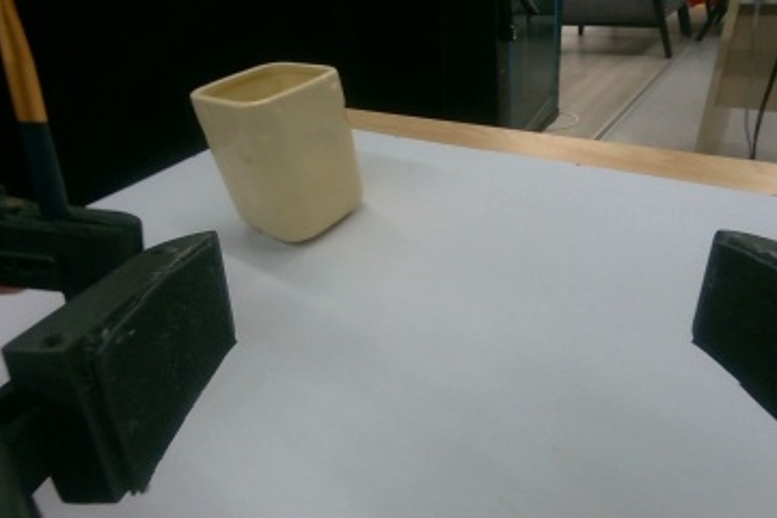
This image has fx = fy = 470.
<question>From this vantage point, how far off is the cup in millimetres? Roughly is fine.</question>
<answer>305mm</answer>
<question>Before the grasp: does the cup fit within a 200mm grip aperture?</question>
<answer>yes</answer>
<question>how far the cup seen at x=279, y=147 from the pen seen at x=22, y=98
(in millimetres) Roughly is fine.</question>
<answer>162mm</answer>
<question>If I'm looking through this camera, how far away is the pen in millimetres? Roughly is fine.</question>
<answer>147mm</answer>
